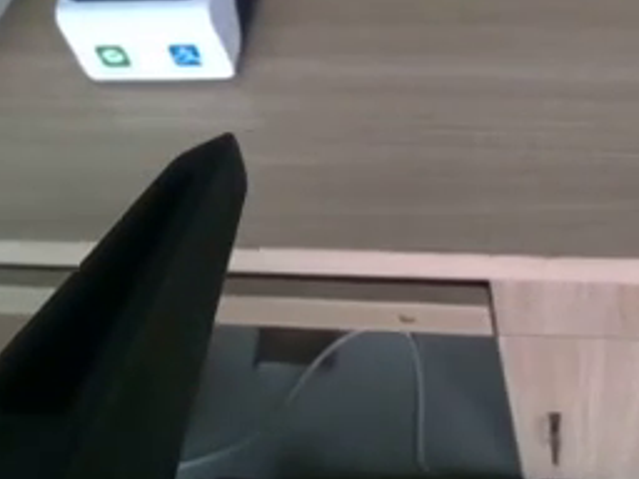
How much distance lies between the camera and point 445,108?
0.482 metres

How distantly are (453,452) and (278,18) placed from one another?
0.725 meters

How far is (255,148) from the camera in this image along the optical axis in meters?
0.499

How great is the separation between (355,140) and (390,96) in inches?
1.47

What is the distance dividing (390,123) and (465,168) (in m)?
0.057

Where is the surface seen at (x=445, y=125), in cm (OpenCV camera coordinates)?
(7.5, -6.7, 47.6)

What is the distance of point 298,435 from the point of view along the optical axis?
1.163 m

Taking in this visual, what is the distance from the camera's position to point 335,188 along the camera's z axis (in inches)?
18.59

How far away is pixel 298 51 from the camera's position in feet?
1.739

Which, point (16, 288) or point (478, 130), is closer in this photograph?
point (478, 130)

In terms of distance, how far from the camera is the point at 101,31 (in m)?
0.512

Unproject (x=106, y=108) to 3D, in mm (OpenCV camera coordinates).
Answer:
(-128, -82, 542)

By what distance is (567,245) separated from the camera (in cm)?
42.0

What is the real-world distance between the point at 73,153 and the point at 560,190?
293 millimetres

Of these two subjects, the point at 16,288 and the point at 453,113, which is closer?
the point at 453,113

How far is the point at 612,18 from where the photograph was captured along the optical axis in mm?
486

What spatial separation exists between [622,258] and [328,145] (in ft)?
0.603

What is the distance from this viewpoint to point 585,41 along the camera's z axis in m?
0.483

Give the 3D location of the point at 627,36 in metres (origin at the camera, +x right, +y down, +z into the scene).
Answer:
(0.191, -0.127, 0.477)

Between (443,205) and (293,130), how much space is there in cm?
10.7
